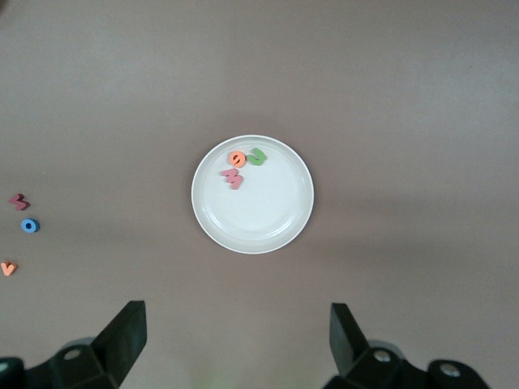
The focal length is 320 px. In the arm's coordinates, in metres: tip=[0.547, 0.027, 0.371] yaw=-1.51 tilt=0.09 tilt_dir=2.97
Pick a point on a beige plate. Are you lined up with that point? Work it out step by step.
Beige plate: pixel (259, 220)
Where the gripper would land: (257, 185)
Offset right in the picture ≈ 0.003 m
Offset up in the picture ≈ -0.062 m
Picture right, in the arm's axes = (cos(yaw), sin(yaw)) = (cos(-1.51), sin(-1.51)) = (0.061, -0.998)
Picture up, in the arm's axes = (-sin(yaw), cos(yaw)) = (0.998, 0.061)
Move = offset right · picture right + offset up · picture up = 0.003 · (0.061, -0.998) + (-0.062) · (0.998, 0.061) = (-0.062, -0.007) m
Target = tip + move = (0.547, 0.027) + (-0.062, -0.007) = (0.485, 0.020) m
Length of the move = √((-0.062)² + (-0.007)²) = 0.062 m
Lined up (within 0.02 m)? 0.062 ≥ 0.02, so no
